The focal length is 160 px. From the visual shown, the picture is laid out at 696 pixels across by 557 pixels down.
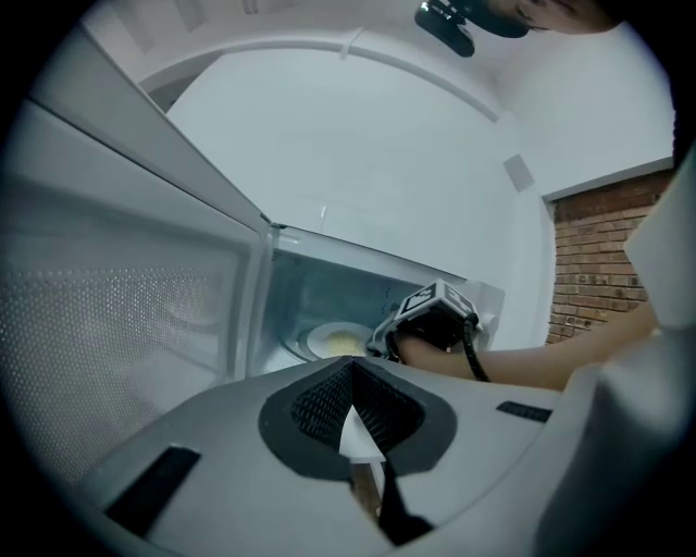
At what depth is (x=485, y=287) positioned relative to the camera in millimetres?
244

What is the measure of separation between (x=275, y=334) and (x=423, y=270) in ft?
1.010

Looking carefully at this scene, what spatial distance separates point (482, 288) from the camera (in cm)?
24.4

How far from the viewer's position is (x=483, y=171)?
2.239ft

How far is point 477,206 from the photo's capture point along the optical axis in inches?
26.38

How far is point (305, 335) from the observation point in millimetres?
364

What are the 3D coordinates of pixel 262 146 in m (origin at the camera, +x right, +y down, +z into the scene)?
(-0.359, -0.541, 0.529)

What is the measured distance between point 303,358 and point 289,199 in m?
0.530

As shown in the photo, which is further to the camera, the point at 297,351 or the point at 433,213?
the point at 433,213

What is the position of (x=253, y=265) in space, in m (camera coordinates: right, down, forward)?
(-0.118, -0.013, 0.187)

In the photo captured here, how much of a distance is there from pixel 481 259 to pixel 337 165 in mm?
781

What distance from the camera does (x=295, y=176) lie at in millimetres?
554

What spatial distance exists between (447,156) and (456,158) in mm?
60

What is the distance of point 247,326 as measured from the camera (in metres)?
0.200

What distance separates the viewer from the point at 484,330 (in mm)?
242

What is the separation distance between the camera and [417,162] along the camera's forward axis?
621 millimetres

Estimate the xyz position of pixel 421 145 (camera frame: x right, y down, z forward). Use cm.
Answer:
(34.8, -62.9, 62.5)

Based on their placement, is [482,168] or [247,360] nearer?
[247,360]

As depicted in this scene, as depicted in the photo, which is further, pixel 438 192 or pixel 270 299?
pixel 438 192

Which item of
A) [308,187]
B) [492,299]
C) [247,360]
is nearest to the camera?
[247,360]

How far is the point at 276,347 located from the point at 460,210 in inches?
34.59

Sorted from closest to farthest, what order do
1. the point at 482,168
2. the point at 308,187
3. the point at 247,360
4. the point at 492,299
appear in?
the point at 247,360, the point at 492,299, the point at 308,187, the point at 482,168

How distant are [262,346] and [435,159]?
0.966 metres
